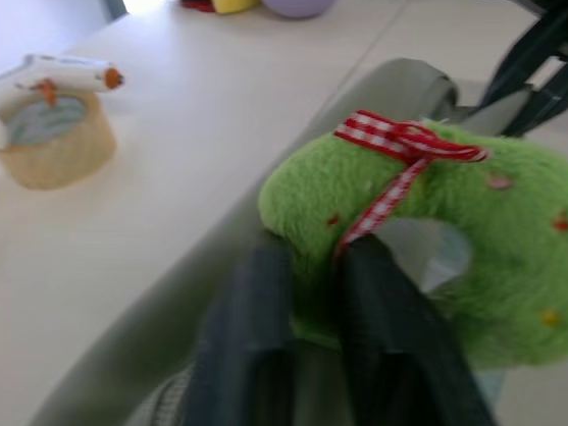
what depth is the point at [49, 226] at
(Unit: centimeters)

32.8 cm

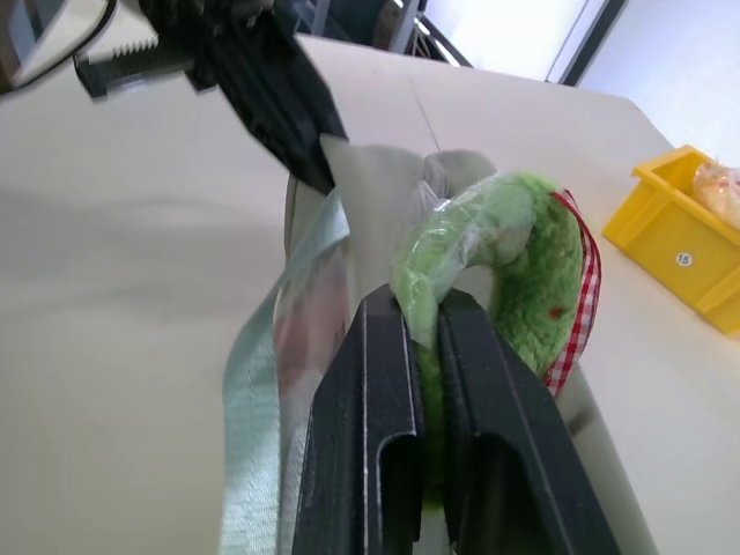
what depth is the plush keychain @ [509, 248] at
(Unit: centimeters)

9.3 cm

